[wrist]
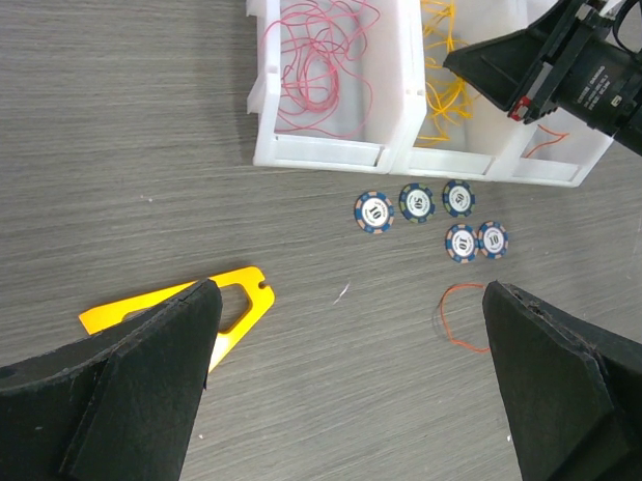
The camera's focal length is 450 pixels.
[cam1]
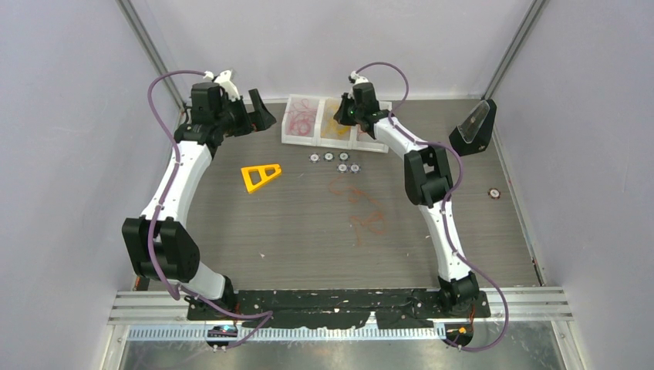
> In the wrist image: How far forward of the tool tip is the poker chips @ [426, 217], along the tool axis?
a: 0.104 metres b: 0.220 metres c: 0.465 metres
b
